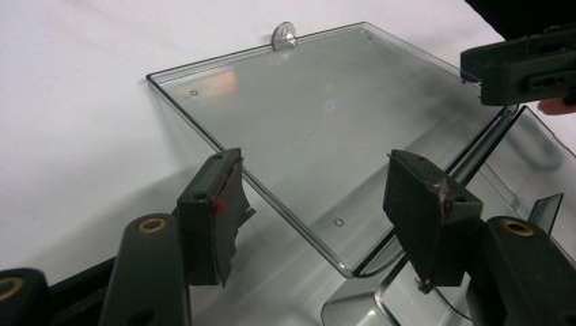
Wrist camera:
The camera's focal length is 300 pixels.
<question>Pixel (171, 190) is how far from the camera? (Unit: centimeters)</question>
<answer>12</answer>
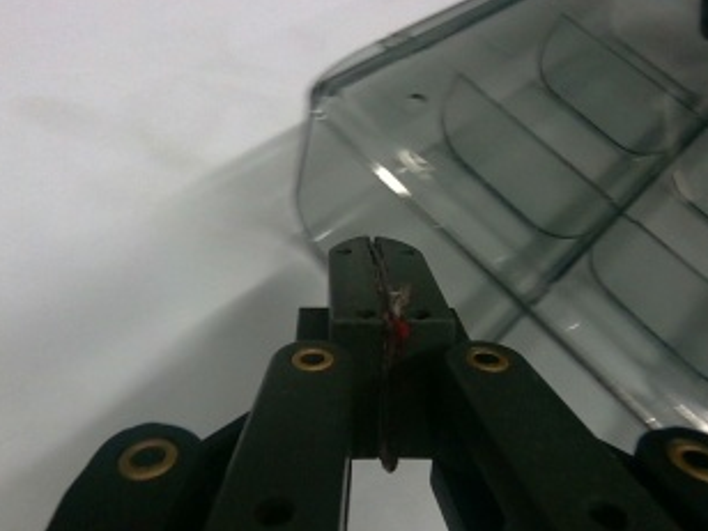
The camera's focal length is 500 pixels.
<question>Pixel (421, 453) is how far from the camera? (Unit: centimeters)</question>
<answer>8</answer>
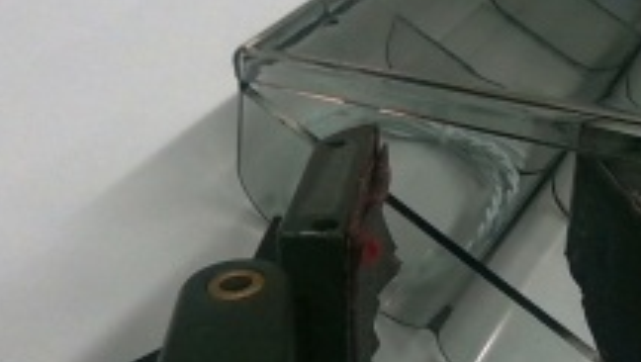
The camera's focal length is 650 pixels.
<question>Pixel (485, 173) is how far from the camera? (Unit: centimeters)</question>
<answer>18</answer>
